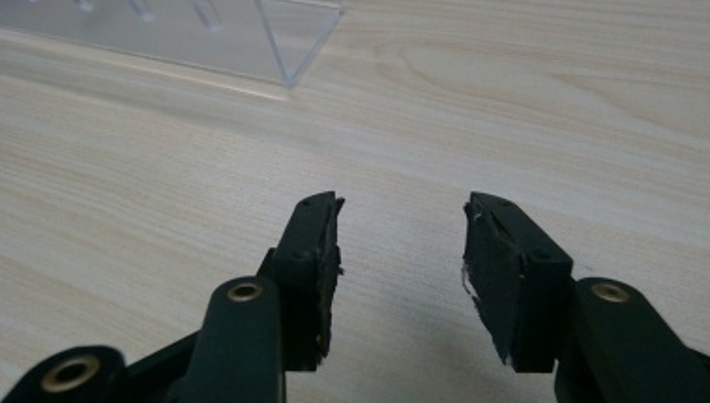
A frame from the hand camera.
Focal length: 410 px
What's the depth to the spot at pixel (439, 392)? Its depth is about 4.6 in.
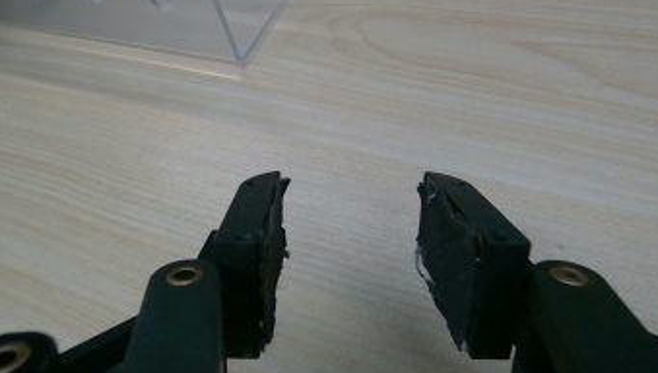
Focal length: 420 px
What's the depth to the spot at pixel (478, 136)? Its depth is about 6.1 in.
